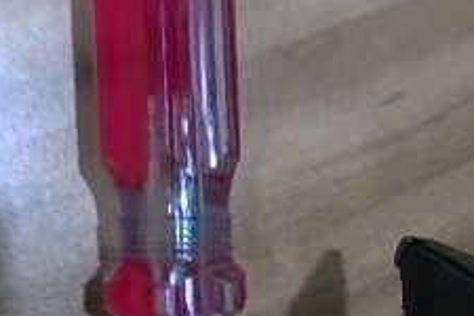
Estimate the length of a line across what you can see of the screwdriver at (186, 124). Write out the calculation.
Physical size: about 2.0 cm
Edges: (99, 128), (238, 122)
Size in the image = sqrt((238 - 99)^2 + (128 - 122)^2) = 139 px
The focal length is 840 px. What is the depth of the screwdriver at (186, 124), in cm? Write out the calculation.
Distance = focal length * physical size / size in the image = 840 * 2.0 / 139 = 12.1 cm
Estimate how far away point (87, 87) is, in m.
0.128
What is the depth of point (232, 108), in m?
0.118
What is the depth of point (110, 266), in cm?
12.6
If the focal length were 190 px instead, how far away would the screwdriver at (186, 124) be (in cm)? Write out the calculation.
Distance = focal length * physical size / size in the image = 190 * 2.0 / 139 = 2.7 cm
